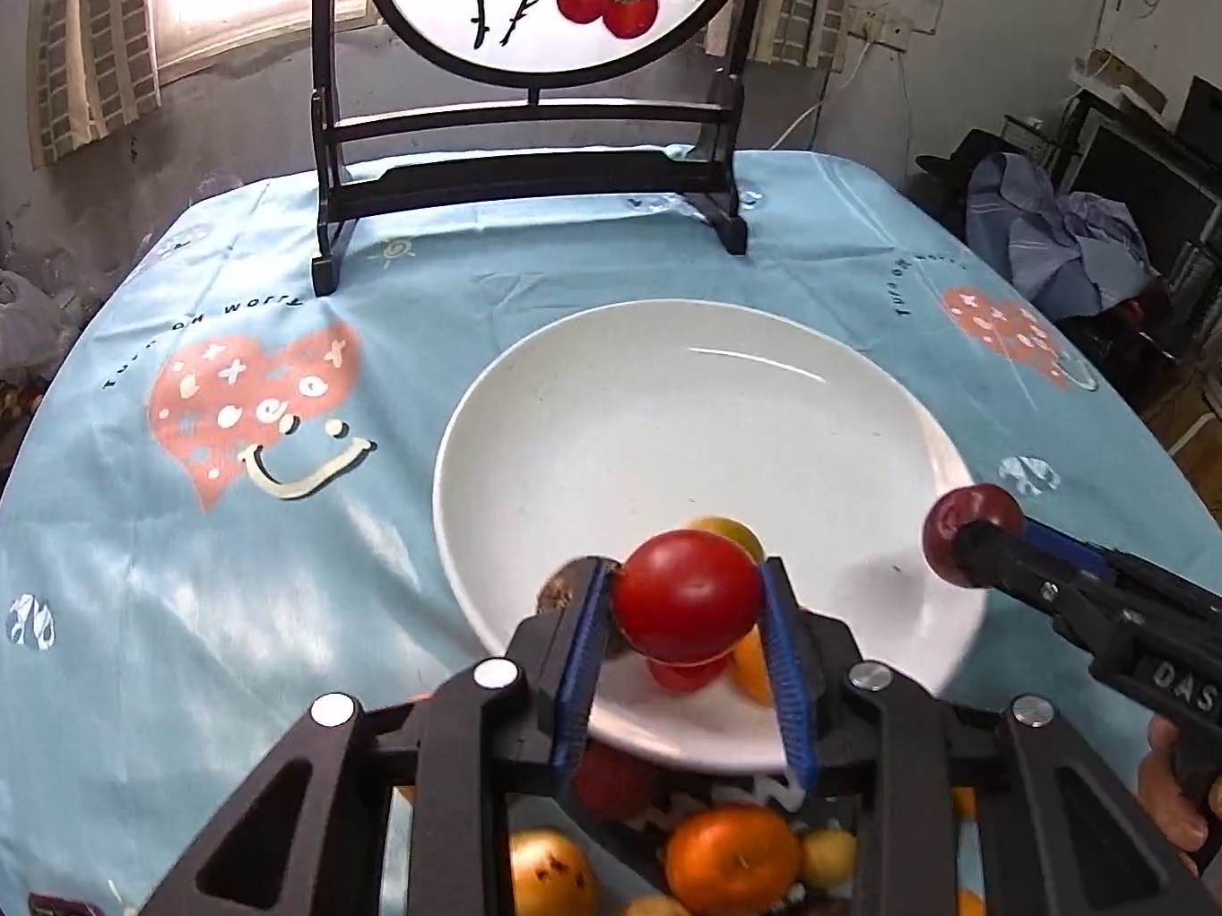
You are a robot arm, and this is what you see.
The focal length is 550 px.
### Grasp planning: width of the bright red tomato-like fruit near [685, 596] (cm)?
That'd be about 3.1 centimeters.

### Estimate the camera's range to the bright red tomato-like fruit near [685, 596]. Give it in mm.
The camera is 106 millimeters from the bright red tomato-like fruit near [685, 596].

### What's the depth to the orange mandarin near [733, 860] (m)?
Roughly 0.132 meters from the viewpoint.

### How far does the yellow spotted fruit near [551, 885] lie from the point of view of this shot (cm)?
Estimated at 11.9 centimeters.

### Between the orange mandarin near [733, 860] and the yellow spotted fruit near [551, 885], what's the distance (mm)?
That's roughly 56 millimeters.

